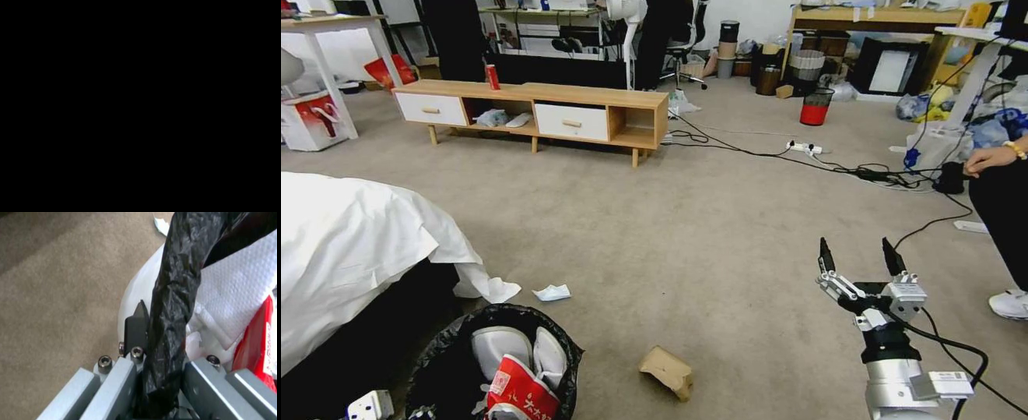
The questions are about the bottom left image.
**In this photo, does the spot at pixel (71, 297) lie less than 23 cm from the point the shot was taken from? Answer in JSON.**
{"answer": false}

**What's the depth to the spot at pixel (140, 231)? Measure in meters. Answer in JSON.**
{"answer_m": 0.673}

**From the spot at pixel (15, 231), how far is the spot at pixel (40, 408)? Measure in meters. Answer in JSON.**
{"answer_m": 0.389}

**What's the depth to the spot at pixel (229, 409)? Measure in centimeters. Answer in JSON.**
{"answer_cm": 6.7}

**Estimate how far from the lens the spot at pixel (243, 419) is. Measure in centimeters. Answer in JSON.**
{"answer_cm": 6.3}

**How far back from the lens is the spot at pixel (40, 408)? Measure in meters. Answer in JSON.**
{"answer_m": 0.362}

